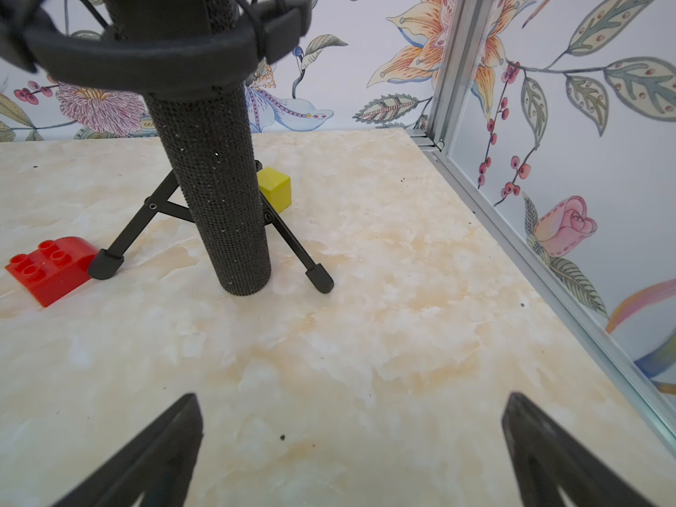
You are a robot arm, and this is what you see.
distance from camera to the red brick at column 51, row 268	9 in
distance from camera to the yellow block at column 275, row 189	11 in
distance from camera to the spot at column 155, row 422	3 in
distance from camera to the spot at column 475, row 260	11 in
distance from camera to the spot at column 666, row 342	10 in
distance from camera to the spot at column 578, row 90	11 in
